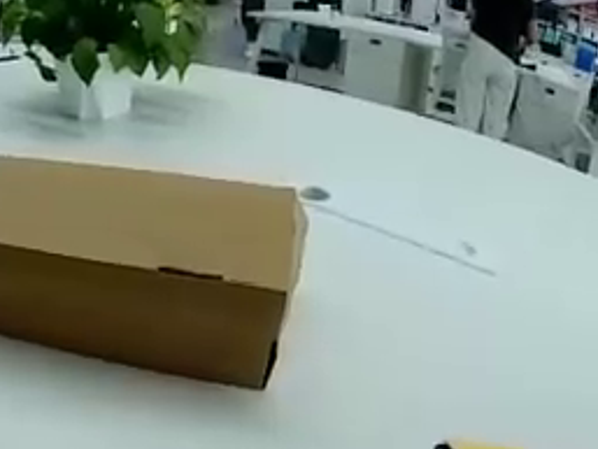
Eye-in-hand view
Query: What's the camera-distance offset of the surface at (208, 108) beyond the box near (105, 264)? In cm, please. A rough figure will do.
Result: 65
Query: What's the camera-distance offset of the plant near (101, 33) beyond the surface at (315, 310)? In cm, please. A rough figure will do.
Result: 27
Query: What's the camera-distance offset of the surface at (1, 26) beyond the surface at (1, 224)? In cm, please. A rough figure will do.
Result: 37
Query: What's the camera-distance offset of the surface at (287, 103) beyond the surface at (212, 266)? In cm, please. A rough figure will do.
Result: 71
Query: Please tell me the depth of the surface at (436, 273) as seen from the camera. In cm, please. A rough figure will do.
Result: 51
